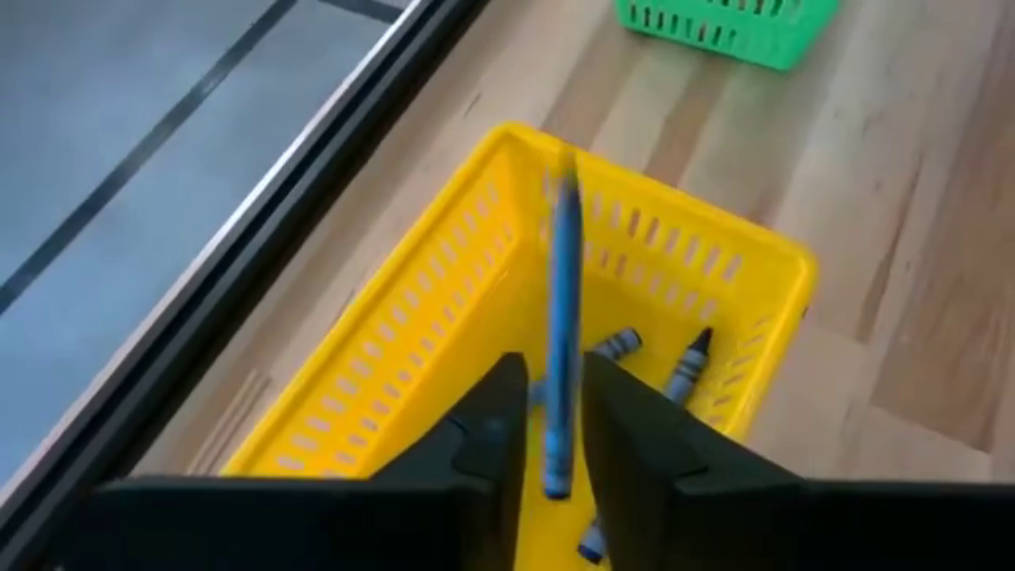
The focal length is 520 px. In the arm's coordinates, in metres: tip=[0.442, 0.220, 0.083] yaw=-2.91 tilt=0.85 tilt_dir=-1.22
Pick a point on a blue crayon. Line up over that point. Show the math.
Blue crayon: at (692, 362)
Going straight down, the gripper lands at: (572, 455)
Gap right in the picture: about 0.046 m
Gap up in the picture: about 0.029 m
Picture right, in the arm's axes = (cos(yaw), sin(yaw)) = (cos(-2.91), sin(-2.91)) = (-0.973, -0.230)
Picture up, in the arm's axes = (-sin(yaw), cos(yaw)) = (0.230, -0.973)
Move = gap right * picture right + gap up * picture up = 0.046 * (-0.973, -0.230) + 0.029 * (0.230, -0.973) = (-0.038, -0.039) m
Goal = tip + move = (0.442, 0.220) + (-0.038, -0.039) = (0.404, 0.181) m
Length of the move = sqrt((-0.038)^2 + (-0.039)^2) = 0.054 m
Already lined up (within 0.02 m)? 0.054 >= 0.02, so no
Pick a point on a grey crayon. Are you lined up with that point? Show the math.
Grey crayon: at (622, 343)
Going straight down, the gripper lands at: (572, 455)
Gap right in the picture: about 0.021 m
Gap up in the picture: about 0.038 m
Picture right, in the arm's axes = (cos(yaw), sin(yaw)) = (cos(-2.91), sin(-2.91)) = (-0.973, -0.230)
Picture up, in the arm's axes = (-sin(yaw), cos(yaw)) = (0.230, -0.973)
Move = gap right * picture right + gap up * picture up = 0.021 * (-0.973, -0.230) + 0.038 * (0.230, -0.973) = (-0.012, -0.042) m
Goal = tip + move = (0.442, 0.220) + (-0.012, -0.042) = (0.430, 0.178) m
Length of the move = sqrt((-0.012)^2 + (-0.042)^2) = 0.044 m
Lined up (within 0.02 m)? 0.044 >= 0.02, so no
